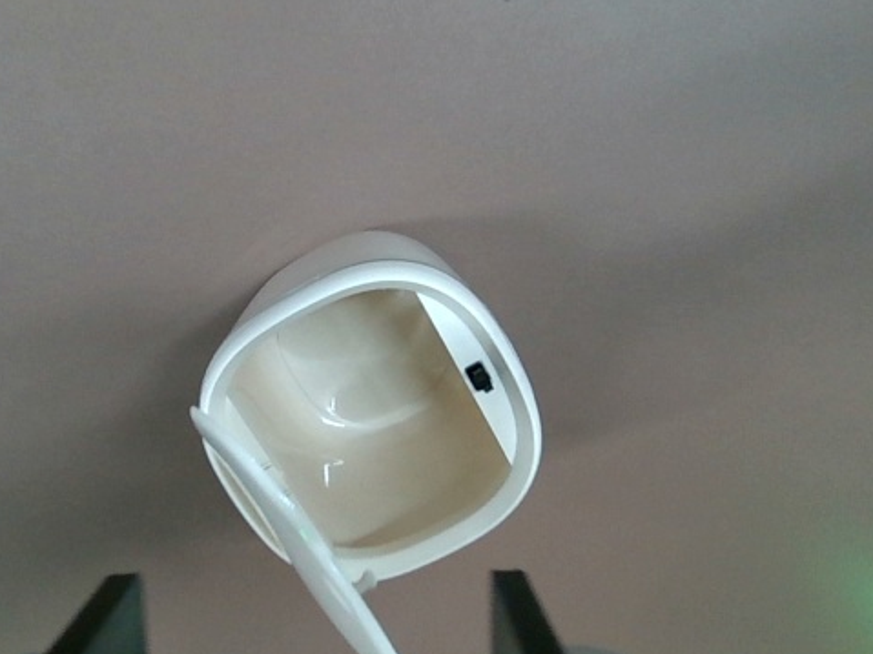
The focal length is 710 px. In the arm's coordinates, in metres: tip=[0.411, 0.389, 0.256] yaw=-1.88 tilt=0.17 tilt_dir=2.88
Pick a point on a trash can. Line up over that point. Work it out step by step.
Trash can: at (378, 423)
Spot straight below the gripper: (347, 297)
Gap right in the image ≈ 0.016 m
Gap up in the image ≈ -0.075 m
Image right, in the arm's axes = (cos(yaw), sin(yaw)) = (cos(-1.88), sin(-1.88)) = (-0.304, -0.953)
Image up, in the arm's axes = (-sin(yaw), cos(yaw)) = (0.953, -0.304)
Move = gap right × image right + gap up × image up = 0.016 × (-0.304, -0.953) + (-0.075) × (0.953, -0.304) = (-0.076, 0.008) m
Target = tip + move = (0.411, 0.389) + (-0.076, 0.008) = (0.335, 0.397) m
Distance to move = √((-0.076)² + 0.008²) = 0.076 m
Lined up to begin with (within 0.02 m)? 0.076 ≥ 0.02, so no
